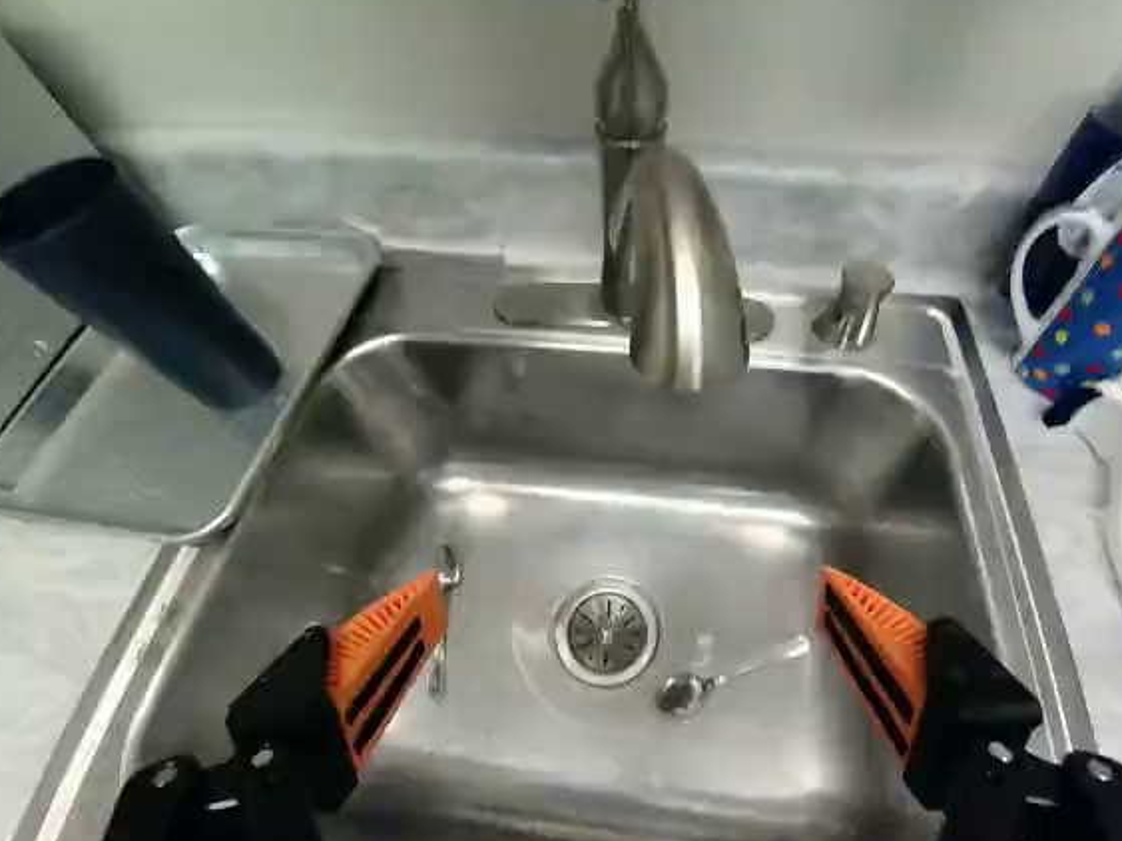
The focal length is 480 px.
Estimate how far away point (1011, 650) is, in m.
0.304
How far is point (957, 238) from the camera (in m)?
0.431
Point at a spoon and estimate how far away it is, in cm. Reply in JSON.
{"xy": [680, 694], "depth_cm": 48.7}
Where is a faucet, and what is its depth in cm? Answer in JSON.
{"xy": [684, 303], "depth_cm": 19.0}
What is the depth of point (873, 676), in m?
0.140
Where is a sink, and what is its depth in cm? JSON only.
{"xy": [568, 782], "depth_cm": 44.8}
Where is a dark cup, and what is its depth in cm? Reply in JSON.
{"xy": [132, 281], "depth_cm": 29.4}
